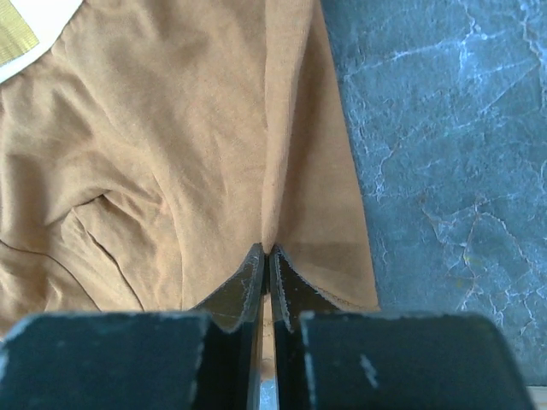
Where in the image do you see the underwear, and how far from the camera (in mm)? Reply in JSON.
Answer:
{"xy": [172, 128], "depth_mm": 138}

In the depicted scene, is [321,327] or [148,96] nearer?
[321,327]

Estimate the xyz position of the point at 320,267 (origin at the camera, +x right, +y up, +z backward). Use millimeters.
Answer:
(22, -27, -148)

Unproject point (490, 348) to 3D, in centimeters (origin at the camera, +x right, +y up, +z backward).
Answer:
(2.1, -1.4, -3.2)

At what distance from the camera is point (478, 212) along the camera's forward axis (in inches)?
4.99

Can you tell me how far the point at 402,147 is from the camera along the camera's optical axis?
0.124 metres

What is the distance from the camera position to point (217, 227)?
154mm

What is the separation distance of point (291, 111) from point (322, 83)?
0.048 ft

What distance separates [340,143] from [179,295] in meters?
0.113

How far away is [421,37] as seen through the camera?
10.8cm

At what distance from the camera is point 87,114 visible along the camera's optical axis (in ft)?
0.466

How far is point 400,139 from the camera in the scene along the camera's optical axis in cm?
12.3

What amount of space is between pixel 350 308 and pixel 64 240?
0.153m

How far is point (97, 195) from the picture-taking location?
160 mm

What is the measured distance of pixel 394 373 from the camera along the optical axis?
31 millimetres

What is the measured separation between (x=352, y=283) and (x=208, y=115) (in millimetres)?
94

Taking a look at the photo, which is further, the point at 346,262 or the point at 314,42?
the point at 346,262

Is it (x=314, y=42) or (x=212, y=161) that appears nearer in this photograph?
(x=314, y=42)
